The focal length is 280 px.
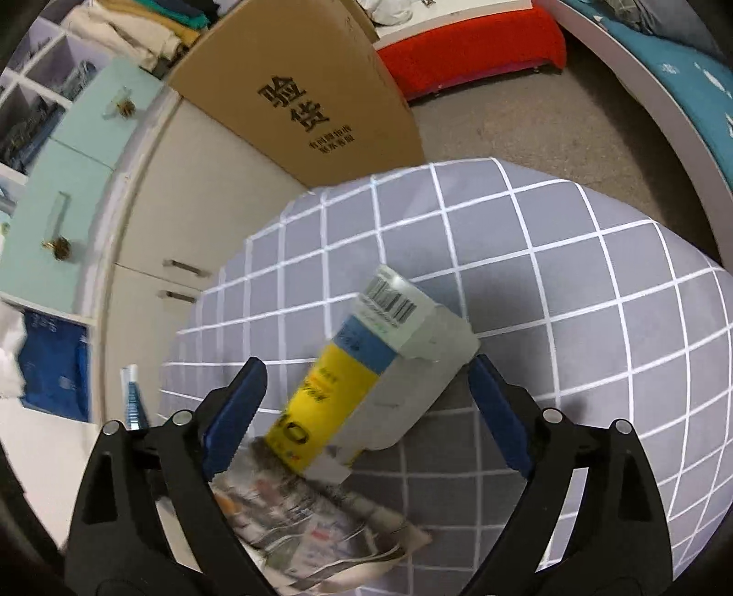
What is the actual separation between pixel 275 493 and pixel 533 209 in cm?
18.8

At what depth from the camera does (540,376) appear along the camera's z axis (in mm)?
102

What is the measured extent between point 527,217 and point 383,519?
165mm

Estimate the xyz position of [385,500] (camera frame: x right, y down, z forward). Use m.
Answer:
(0.009, 0.117, 0.118)

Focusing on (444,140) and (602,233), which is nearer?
(602,233)

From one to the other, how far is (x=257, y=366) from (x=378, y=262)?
8.5 centimetres

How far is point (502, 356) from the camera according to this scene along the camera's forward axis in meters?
0.113

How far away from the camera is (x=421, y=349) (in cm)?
9.6

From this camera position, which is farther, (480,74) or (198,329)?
(480,74)

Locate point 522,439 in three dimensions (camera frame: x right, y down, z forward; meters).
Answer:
(0.044, 0.045, 0.063)

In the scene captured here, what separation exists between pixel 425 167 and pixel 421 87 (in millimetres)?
1082

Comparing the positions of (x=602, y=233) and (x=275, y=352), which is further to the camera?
(x=275, y=352)

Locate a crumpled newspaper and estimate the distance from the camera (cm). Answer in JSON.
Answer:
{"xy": [316, 518], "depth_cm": 9.9}

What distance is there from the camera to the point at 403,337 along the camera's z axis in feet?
0.301

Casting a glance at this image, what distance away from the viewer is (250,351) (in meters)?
0.188

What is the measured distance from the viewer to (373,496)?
4.79 inches

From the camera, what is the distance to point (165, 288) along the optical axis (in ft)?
1.637

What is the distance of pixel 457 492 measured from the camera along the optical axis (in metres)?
0.104
